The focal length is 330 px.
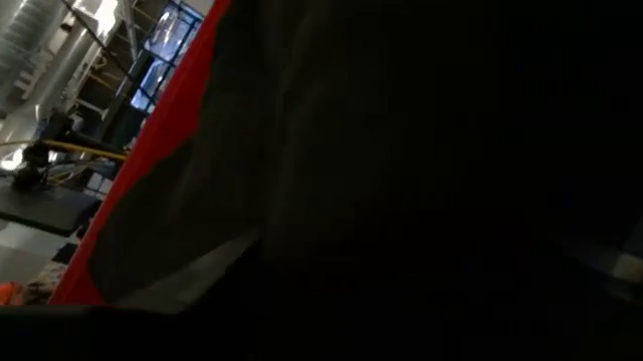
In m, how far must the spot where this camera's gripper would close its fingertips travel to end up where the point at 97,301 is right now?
0.306

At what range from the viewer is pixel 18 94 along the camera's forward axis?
3668 millimetres

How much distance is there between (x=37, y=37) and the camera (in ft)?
10.773

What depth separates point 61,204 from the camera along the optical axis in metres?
0.867

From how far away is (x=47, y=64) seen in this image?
3854mm

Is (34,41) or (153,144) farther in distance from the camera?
(34,41)

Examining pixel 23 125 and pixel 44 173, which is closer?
pixel 44 173

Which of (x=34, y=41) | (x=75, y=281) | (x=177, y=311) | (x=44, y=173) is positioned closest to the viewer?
(x=177, y=311)

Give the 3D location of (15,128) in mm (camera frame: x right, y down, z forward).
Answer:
(-3620, -621, 3790)

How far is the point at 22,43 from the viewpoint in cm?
315.5

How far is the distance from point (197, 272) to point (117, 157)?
3.827 ft

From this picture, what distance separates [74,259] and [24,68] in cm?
442.9

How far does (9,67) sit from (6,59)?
0.293 ft

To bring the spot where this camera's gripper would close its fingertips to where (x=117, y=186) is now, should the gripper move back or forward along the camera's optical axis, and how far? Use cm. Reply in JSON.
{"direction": "forward", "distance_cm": 19.7}

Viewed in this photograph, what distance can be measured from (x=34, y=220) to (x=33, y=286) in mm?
4991

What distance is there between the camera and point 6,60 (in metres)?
3.087

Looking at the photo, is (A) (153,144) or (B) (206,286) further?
(A) (153,144)

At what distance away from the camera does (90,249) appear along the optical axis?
0.291 m

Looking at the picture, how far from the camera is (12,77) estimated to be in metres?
3.253

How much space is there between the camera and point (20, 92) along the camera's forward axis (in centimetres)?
368.0

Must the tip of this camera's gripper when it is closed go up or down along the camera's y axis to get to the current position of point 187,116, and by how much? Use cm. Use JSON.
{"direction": "up", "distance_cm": 8.4}

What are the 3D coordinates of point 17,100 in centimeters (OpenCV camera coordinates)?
(-350.6, -92.8, 369.6)

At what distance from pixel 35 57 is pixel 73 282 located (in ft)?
14.896

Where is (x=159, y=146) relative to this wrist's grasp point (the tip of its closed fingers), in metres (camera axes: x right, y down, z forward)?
(-0.172, -0.053, 0.210)

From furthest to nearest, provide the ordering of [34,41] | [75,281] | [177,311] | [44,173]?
1. [34,41]
2. [44,173]
3. [75,281]
4. [177,311]

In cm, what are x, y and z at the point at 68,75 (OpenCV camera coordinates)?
(-321.7, -134.1, 406.8)

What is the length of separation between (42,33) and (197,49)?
4283mm
